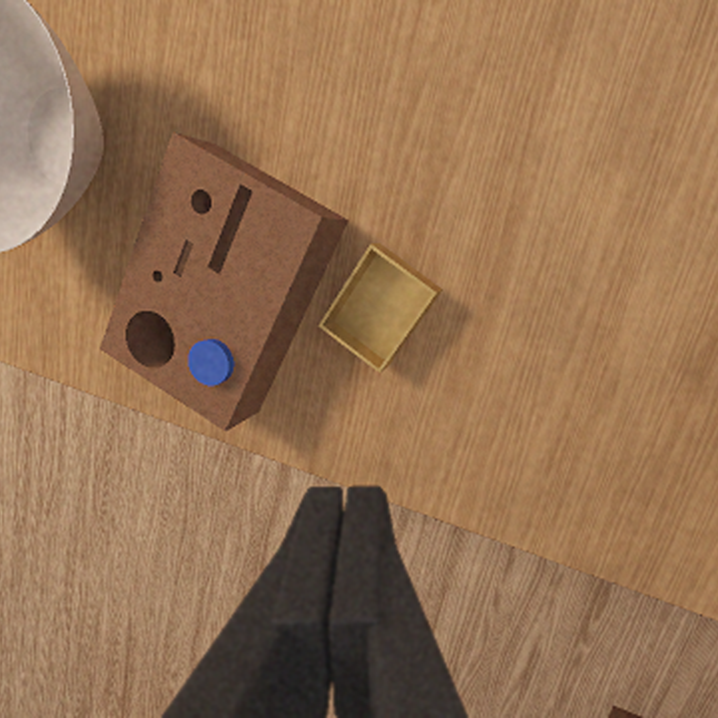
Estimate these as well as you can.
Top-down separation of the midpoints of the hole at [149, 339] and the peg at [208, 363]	0.063 meters
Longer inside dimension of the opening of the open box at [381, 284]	0.075 meters
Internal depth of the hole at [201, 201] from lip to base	0.018 meters
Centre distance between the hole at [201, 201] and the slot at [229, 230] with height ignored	0.032 meters
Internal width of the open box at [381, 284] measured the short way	0.059 meters
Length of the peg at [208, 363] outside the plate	0.008 meters
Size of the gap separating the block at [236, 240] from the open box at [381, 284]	0.024 meters
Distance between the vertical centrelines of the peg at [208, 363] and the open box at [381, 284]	0.137 meters
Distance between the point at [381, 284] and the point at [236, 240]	0.120 meters
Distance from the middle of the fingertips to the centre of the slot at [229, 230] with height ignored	0.209 meters
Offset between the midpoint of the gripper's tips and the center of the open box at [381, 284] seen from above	0.089 meters
